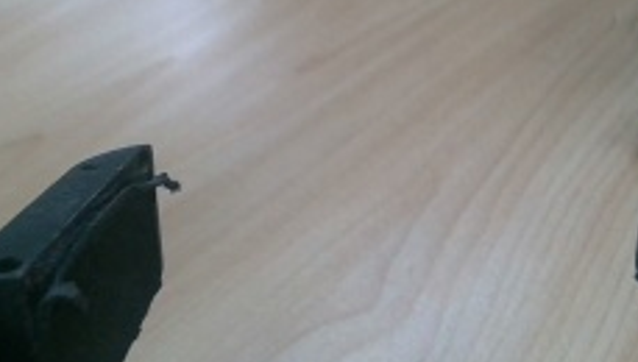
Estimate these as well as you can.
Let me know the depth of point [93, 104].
0.278 m
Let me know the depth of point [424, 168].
0.252 m
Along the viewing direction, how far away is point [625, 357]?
0.201 m
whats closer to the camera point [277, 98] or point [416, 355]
point [416, 355]
